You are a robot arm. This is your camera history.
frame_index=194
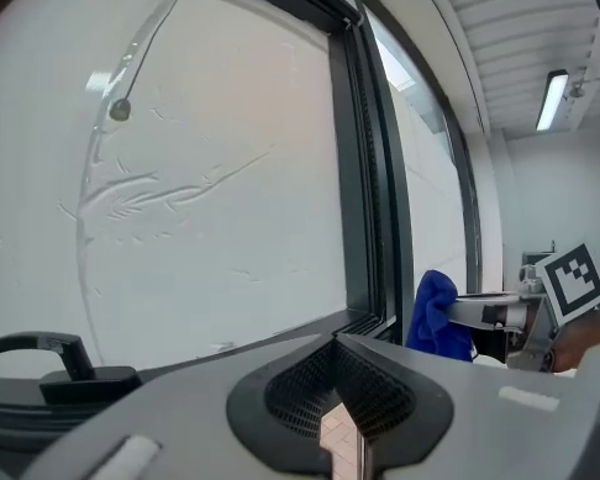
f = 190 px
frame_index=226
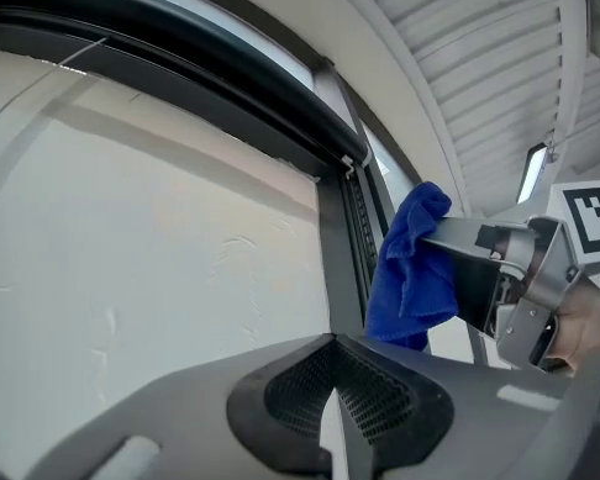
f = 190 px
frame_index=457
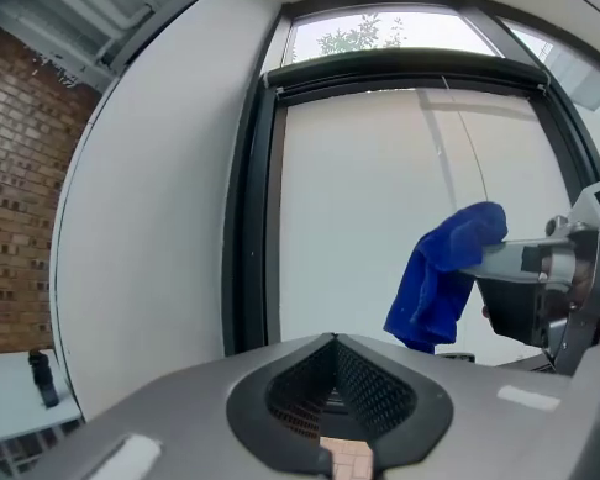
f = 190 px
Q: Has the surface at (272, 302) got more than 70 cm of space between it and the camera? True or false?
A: False.
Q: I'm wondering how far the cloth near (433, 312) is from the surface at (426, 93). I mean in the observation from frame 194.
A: 191.3 cm.
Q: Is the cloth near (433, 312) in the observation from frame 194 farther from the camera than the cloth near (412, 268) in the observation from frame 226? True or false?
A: True.
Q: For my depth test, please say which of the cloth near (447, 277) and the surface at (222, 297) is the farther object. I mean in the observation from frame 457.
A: The surface at (222, 297).
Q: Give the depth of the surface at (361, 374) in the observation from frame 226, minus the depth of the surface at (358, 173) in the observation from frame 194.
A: -24.6 cm.
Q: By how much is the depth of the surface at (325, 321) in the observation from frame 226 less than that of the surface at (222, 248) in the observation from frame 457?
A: 15.8 cm.
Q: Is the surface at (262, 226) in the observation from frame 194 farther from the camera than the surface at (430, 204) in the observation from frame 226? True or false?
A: True.
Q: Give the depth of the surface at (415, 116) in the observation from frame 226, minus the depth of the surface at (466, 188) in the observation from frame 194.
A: -29.5 cm.
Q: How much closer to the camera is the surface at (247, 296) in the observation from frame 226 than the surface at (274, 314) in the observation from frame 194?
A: 8.0 cm.
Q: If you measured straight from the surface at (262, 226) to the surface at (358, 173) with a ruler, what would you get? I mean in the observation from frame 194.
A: 19.8 cm.
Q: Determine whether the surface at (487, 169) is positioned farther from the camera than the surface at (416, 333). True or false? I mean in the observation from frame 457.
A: True.
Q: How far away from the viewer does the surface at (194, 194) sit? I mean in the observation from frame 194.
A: 21.7 cm.
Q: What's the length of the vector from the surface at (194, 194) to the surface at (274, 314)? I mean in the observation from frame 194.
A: 19.5 cm.
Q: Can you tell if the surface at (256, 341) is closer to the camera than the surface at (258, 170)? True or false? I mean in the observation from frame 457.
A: True.
